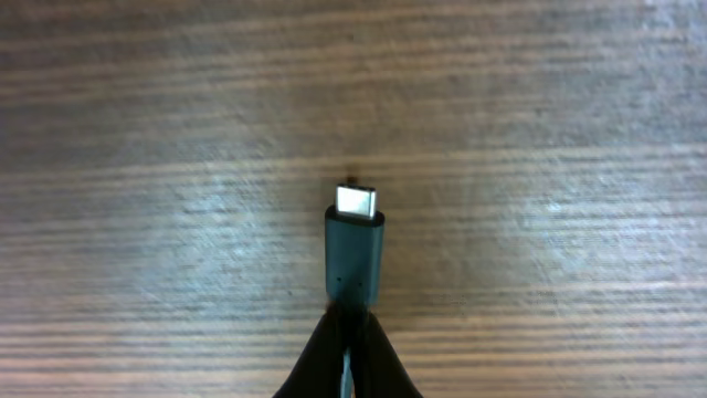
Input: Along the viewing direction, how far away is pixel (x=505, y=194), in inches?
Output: 2.9 inches
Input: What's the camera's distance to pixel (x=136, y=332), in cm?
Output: 10.2 centimetres
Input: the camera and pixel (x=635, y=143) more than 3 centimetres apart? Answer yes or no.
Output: yes
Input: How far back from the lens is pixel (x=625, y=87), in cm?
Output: 6.3 centimetres
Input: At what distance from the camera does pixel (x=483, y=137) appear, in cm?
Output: 6.9 centimetres
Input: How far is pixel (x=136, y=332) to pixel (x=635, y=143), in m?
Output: 0.130 metres
